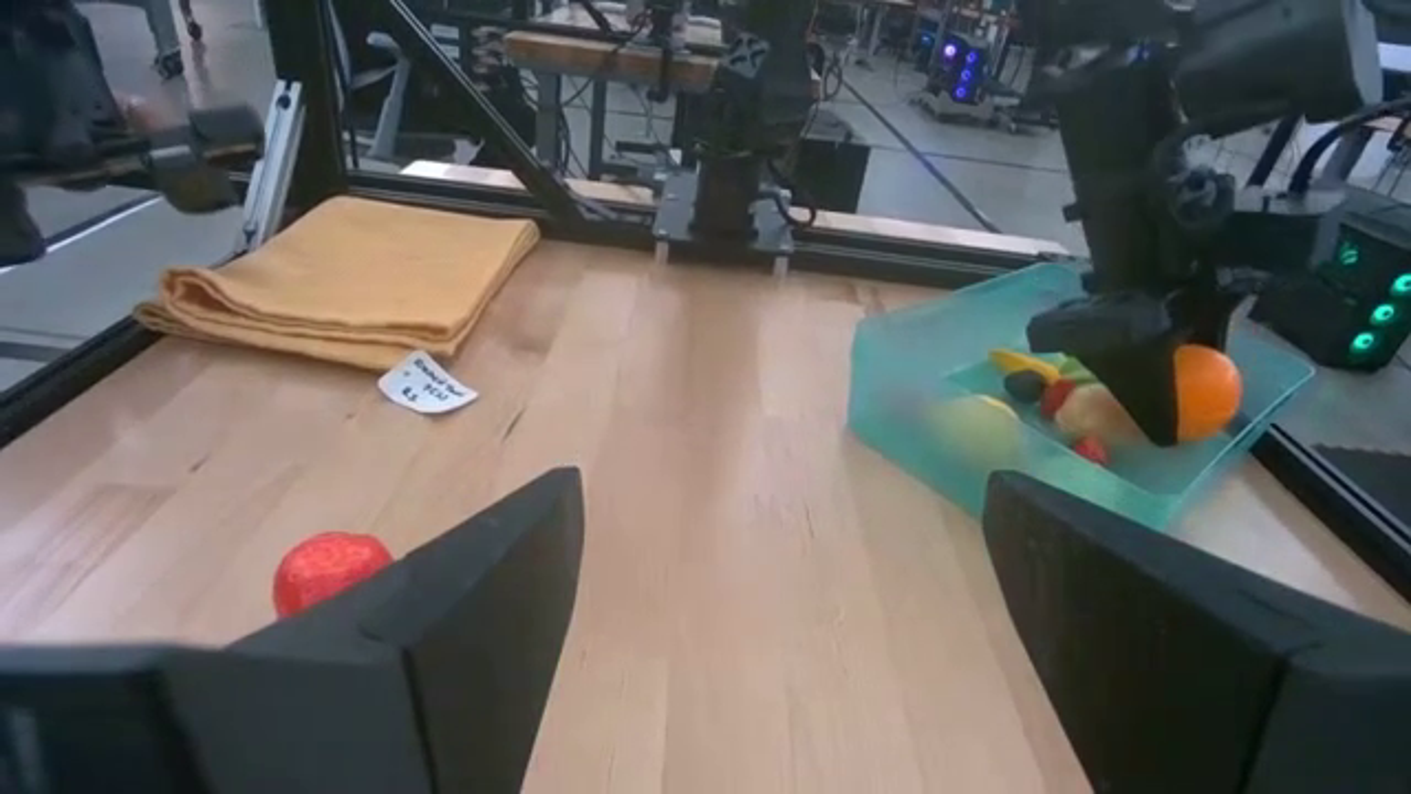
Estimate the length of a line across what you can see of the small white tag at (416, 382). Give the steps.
Physical size ≈ 4.4 cm
Opposite edges: (395, 366), (451, 410)
Size in pixels = sqrt((451 - 395)^2 + (410 - 366)^2) = 71 px
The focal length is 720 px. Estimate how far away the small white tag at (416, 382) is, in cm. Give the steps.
Depth = focal length * physical size / size in pixels = 720 * 4.4 / 71 = 44.6 cm
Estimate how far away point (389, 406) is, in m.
0.41
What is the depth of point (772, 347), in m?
0.53
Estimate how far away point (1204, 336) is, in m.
0.41
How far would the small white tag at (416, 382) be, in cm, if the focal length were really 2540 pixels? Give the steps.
Depth = focal length * physical size / size in pixels = 2540 * 4.4 / 71 = 157.4 cm
